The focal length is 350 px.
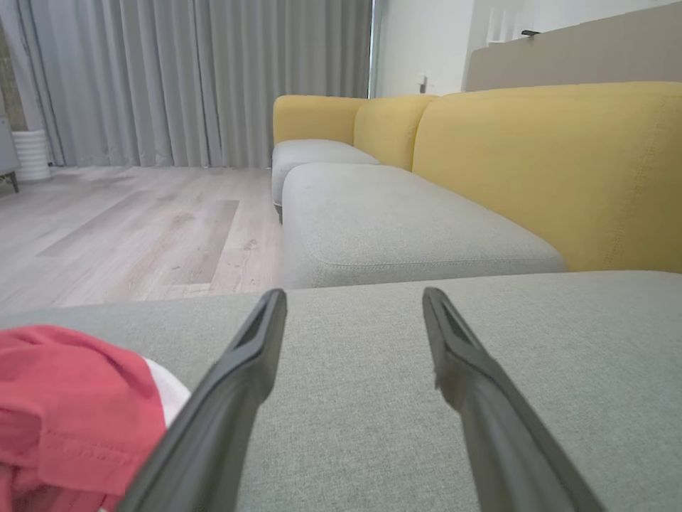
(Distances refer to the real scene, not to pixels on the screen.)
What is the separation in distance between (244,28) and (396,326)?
3.518m

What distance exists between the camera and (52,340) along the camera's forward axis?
0.202 metres

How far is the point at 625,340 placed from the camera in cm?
35.0

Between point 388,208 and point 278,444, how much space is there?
655 mm

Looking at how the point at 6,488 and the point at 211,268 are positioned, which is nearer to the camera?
the point at 6,488

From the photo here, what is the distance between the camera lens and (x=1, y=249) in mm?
1419

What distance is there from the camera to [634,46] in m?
0.905

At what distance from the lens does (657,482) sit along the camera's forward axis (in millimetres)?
204

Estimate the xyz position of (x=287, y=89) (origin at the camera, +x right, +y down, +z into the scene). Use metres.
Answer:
(-0.497, -1.552, 3.297)

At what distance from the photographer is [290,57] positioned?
3.214 meters

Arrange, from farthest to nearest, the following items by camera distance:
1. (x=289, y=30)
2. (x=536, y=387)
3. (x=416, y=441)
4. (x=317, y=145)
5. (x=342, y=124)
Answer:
(x=289, y=30) > (x=342, y=124) > (x=317, y=145) > (x=536, y=387) > (x=416, y=441)

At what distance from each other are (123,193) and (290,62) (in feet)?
6.213

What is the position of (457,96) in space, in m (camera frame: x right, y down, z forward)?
(0.458, -0.629, 1.369)

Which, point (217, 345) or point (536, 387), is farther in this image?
point (217, 345)

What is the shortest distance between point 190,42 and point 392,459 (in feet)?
12.087

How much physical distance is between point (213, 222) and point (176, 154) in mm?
1893

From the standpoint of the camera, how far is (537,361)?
0.311m

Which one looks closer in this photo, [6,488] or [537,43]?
[6,488]

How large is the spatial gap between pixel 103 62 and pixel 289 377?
3755 millimetres

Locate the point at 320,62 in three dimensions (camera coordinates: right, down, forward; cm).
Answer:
(-19.1, -179.1, 326.7)

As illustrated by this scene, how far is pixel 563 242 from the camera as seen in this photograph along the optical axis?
29.95 inches

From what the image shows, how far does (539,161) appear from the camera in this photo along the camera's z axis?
84.2 centimetres

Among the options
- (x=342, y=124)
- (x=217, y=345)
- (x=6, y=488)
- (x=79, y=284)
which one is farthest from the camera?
(x=342, y=124)
